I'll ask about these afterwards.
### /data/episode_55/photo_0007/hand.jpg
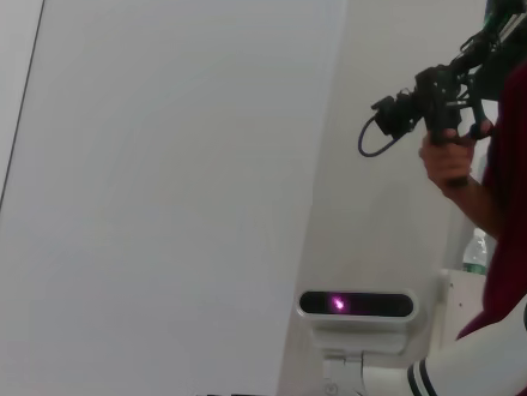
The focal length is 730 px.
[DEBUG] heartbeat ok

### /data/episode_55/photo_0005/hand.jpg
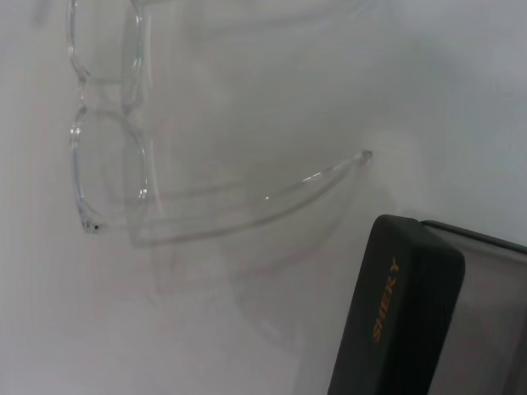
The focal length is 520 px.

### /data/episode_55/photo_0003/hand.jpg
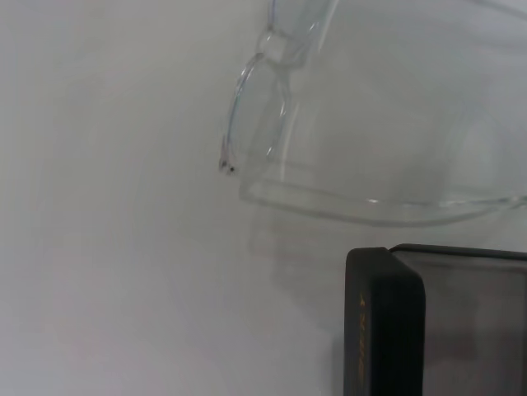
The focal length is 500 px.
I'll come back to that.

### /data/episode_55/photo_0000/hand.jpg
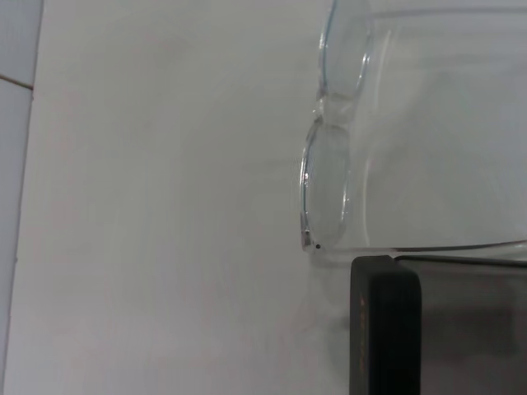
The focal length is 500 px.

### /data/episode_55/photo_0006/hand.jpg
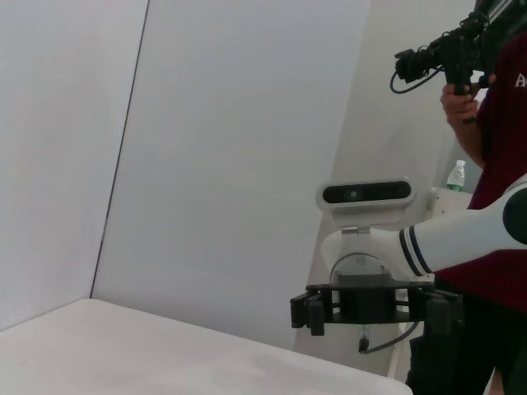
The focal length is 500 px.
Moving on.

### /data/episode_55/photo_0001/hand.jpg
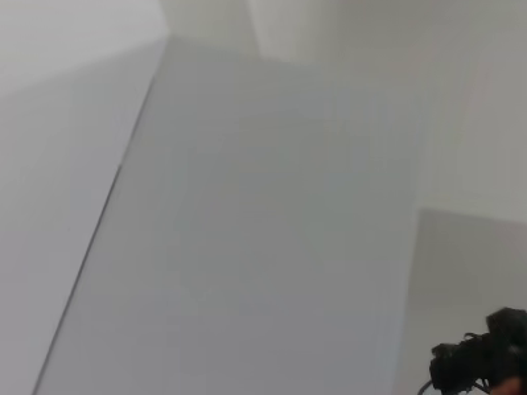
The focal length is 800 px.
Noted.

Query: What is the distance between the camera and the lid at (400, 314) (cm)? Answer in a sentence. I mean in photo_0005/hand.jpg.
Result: The distance between the lens and the lid at (400, 314) is 17.3 centimeters.
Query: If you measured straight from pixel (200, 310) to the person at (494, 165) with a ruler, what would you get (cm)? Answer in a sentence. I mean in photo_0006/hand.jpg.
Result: The vector from pixel (200, 310) to the person at (494, 165) has a length of 66.3 centimeters.
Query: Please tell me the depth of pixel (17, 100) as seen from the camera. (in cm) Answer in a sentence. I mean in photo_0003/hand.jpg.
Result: In camera coordinates, pixel (17, 100) has a depth of 40.6 centimeters.
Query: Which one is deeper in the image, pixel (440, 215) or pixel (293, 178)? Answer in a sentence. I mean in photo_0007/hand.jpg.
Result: From the camera's viewpoint, the farther of pixel (293, 178) and pixel (440, 215) is pixel (440, 215).
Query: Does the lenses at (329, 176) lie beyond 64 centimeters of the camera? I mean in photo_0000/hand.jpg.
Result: no
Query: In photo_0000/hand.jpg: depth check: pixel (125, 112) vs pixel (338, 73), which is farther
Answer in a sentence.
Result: Between pixel (125, 112) and pixel (338, 73), the one lying at greater depth is pixel (125, 112).
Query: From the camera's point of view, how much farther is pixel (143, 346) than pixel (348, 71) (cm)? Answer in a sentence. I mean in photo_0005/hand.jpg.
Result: The extra depth of pixel (143, 346) over pixel (348, 71) is 6.1 centimeters.
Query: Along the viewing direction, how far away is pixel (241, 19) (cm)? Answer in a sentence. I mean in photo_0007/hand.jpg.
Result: The estimated depth of pixel (241, 19) from the camera is 94.0 centimeters.
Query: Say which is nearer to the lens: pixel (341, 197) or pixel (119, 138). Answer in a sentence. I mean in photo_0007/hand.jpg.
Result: Pixel (341, 197) and pixel (119, 138) differ in depth, and the closer of them is pixel (119, 138).
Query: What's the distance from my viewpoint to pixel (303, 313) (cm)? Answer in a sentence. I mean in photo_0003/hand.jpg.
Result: The estimated depth of pixel (303, 313) from the camera is 28.2 centimeters.
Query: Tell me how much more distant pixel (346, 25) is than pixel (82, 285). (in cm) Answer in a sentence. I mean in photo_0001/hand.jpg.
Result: Relative to the camera, pixel (346, 25) is deeper than pixel (82, 285) by 161.1 centimeters.
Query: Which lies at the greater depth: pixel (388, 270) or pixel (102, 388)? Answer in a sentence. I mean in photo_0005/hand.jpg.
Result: Between pixel (102, 388) and pixel (388, 270), the one that lies farther from the camera is pixel (102, 388).
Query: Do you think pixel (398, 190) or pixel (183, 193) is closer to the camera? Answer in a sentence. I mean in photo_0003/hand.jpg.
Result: From the camera's viewpoint, the closer of pixel (398, 190) and pixel (183, 193) is pixel (398, 190).
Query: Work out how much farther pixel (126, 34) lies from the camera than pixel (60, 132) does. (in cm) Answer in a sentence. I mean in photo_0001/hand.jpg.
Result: How much farther pixel (126, 34) is than pixel (60, 132) from the camera: 14.0 centimeters.
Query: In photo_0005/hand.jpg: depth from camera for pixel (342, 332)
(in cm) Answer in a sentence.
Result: The camera depth at pixel (342, 332) is 26.1 centimeters.
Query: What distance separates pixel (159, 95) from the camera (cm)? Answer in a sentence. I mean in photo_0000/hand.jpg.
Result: Pixel (159, 95) is at a depth of 35.2 centimeters.
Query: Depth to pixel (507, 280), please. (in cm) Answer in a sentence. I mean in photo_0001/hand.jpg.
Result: Relative to the camera, pixel (507, 280) sits at a depth of 204.4 centimeters.
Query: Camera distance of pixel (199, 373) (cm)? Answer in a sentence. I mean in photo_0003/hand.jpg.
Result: Relative to the camera, pixel (199, 373) sits at a depth of 30.8 centimeters.
